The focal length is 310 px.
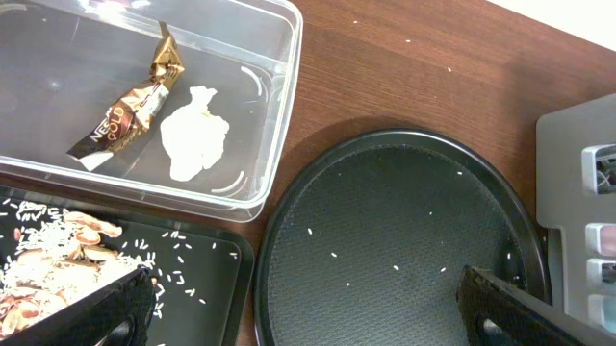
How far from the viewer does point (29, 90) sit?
0.302m

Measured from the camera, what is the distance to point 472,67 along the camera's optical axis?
45.7 centimetres

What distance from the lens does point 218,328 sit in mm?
303

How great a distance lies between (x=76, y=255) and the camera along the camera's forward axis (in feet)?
0.927

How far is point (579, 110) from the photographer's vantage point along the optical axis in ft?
1.346

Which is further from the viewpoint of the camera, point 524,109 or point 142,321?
point 524,109

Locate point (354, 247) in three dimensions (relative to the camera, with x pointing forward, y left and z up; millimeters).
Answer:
(352, -52, -83)

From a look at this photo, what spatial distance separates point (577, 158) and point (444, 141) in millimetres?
178

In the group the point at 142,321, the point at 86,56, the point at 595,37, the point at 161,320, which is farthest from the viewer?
the point at 595,37

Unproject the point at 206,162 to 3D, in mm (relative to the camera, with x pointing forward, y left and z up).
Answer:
(300, 98, 10)

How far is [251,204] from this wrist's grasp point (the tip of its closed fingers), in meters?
0.147

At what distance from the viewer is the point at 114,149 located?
0.922 feet

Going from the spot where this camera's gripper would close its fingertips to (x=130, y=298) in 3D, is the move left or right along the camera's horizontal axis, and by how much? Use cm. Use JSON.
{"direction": "left", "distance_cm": 4.7}

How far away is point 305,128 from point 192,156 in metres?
0.137

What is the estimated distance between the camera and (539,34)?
20.06 inches

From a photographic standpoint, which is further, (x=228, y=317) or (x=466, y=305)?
(x=228, y=317)

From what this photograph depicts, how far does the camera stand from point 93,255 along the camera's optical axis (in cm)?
28.4

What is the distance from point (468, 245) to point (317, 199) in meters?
0.203

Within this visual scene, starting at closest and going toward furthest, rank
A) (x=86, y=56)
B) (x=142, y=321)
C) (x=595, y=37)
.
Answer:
1. (x=142, y=321)
2. (x=86, y=56)
3. (x=595, y=37)

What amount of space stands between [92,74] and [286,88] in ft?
0.692

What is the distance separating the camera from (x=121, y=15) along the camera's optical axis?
1.098 feet

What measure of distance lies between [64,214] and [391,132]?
0.351 metres

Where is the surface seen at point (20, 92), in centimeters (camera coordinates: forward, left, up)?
(30.0, 27.9, 7.9)

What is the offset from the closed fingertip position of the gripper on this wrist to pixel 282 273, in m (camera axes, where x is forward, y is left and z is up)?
(0.231, 0.026, -0.071)

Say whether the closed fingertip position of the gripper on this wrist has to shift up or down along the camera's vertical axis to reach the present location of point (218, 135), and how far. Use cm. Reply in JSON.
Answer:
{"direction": "up", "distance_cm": 7.0}

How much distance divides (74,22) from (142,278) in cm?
36.0

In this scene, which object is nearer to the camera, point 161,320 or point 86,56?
point 161,320
